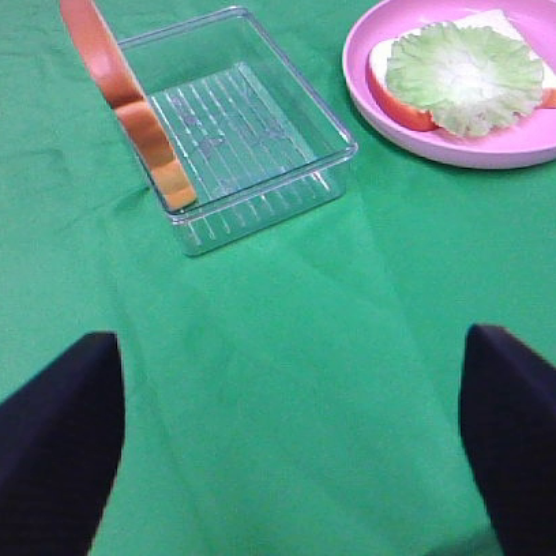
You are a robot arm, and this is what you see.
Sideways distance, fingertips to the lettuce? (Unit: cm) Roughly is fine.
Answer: Right 14 cm.
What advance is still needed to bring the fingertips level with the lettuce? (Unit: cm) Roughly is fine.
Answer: About 41 cm.
